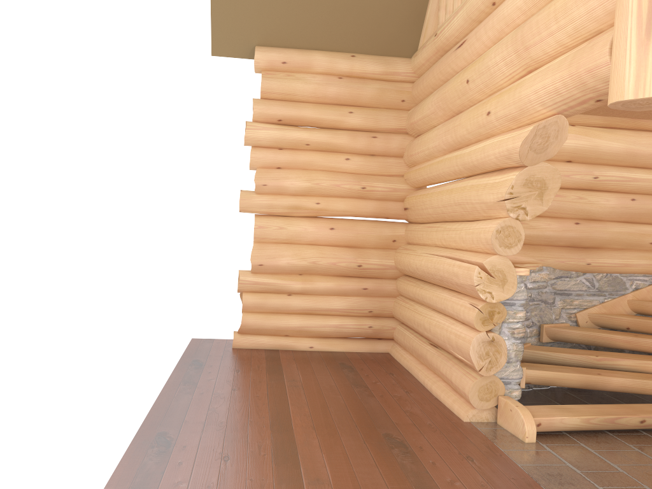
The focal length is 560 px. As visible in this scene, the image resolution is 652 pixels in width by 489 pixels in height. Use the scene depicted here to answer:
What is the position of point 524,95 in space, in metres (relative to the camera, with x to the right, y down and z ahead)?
(1.61, -1.21, 4.59)

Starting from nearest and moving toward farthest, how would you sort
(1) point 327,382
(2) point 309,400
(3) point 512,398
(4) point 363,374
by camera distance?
1. (3) point 512,398
2. (2) point 309,400
3. (1) point 327,382
4. (4) point 363,374

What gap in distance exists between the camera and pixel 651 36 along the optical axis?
3.11 metres

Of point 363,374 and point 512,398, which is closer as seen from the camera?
point 512,398

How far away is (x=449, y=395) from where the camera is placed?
5963 millimetres

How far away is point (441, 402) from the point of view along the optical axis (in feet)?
19.9

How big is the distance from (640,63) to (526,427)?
319 centimetres

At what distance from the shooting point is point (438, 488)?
3.98 meters

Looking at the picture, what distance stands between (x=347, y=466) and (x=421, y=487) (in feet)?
1.93

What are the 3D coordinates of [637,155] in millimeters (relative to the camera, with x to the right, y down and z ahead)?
(3743, -1074, 6781)

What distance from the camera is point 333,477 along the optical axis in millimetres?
4070

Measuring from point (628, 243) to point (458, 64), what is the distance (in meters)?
2.99

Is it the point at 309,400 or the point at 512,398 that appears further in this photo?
the point at 309,400

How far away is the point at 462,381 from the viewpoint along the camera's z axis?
5652mm

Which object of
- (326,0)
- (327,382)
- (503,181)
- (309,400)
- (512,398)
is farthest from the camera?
(326,0)

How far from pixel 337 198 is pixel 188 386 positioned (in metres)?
3.55

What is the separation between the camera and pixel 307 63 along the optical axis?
26.6ft

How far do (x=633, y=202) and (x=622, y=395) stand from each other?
2.32 metres

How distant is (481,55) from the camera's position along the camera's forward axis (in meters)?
5.72

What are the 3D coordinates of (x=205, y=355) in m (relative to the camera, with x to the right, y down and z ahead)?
(-1.64, 1.51, 7.67)

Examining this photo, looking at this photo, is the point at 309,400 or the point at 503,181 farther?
the point at 309,400

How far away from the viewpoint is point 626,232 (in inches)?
269

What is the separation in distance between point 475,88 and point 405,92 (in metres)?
2.63
